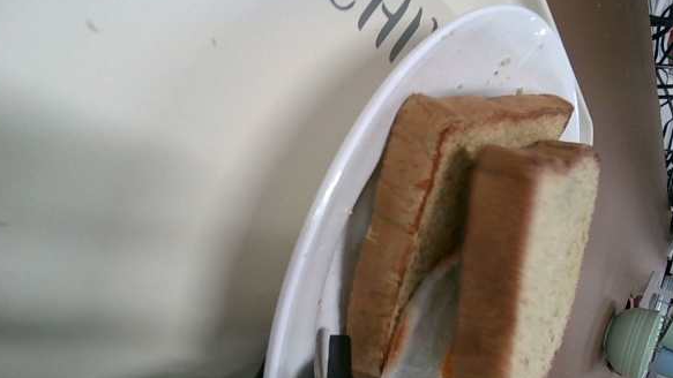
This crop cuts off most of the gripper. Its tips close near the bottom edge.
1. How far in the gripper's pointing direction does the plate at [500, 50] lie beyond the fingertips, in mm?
15
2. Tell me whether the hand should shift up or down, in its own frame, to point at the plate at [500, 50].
up
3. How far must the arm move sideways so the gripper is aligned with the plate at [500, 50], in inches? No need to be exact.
right by 3
